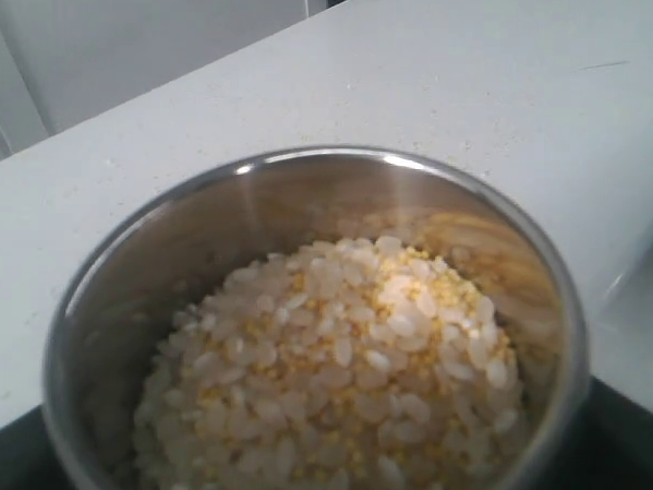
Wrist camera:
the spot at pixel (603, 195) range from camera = 265 mm
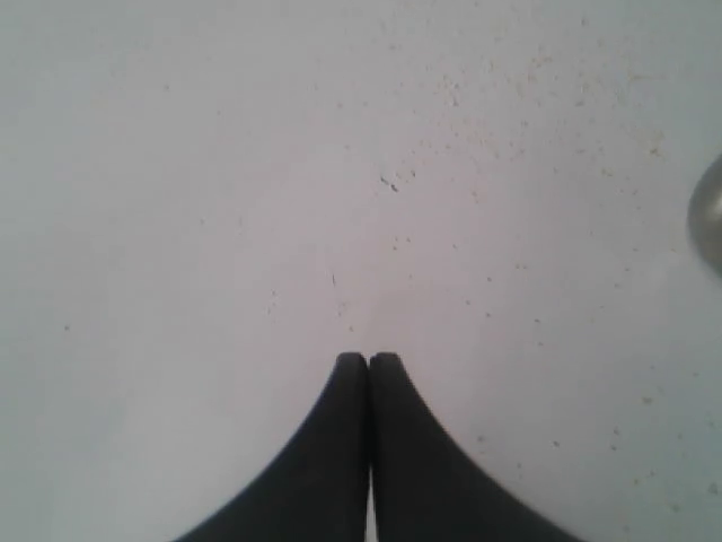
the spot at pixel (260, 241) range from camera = 291 mm
